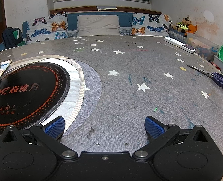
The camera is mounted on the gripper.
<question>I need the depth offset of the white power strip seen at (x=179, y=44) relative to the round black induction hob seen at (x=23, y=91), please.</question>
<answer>9.8 inches</answer>
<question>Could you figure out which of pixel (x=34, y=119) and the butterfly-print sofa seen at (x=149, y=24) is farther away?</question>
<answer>The butterfly-print sofa seen at (x=149, y=24)</answer>
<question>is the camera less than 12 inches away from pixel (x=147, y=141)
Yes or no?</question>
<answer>Yes</answer>
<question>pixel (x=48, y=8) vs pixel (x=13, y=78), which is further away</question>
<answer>Pixel (x=48, y=8)</answer>
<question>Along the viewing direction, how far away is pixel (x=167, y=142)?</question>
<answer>2.6 inches</answer>
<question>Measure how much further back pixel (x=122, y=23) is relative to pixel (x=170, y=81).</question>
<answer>55.1 inches</answer>
